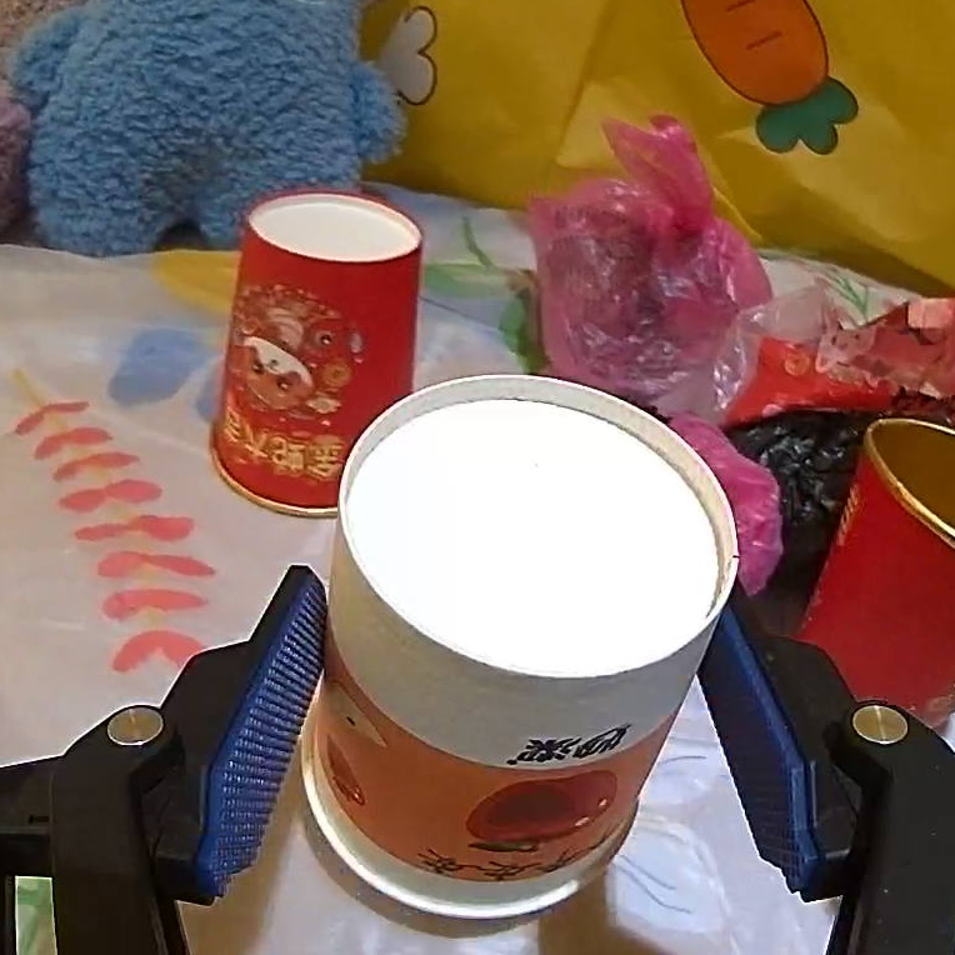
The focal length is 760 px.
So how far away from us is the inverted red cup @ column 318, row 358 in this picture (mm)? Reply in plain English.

Its depth is about 207 mm.

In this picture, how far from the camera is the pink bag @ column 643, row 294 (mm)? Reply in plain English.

It's 290 mm away.

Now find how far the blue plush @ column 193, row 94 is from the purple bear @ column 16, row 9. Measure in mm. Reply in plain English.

approx 184 mm

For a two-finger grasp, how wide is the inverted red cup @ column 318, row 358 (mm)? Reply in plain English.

Roughly 57 mm.

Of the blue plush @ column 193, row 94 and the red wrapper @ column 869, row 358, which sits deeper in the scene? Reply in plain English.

the blue plush

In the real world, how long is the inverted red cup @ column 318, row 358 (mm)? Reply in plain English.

100 mm end to end.

